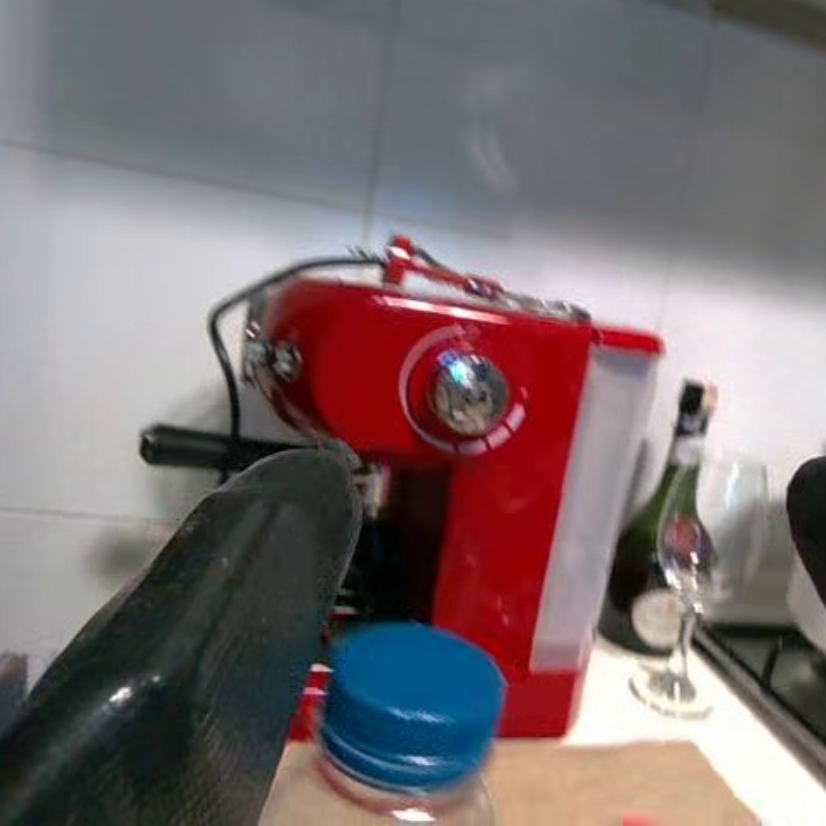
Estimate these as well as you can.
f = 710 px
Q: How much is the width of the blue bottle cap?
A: I'd put it at 1.1 inches.
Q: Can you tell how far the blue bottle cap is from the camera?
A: Its depth is about 4.7 inches.
